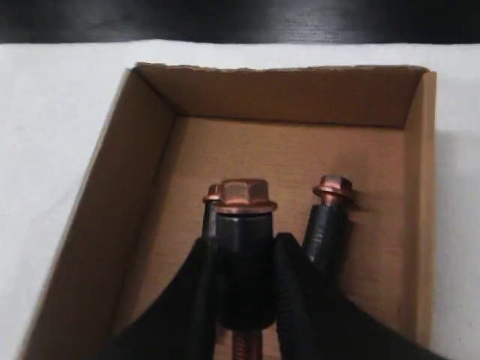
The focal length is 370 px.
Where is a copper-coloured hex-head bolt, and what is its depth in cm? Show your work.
Pixel: (242, 195)
Opposite edges: (246, 178), (246, 214)
Span in the image = 214 − 178 = 36 px
Physical span ≈ 1.1 cm
Distance = focal length × physical span / span in the image = 370 × 1.1 / 36 = 11.3 cm
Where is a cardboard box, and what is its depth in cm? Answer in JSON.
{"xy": [185, 129], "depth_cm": 22.3}
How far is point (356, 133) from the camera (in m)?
0.20
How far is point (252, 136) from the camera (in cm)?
21.1
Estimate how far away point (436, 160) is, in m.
0.18
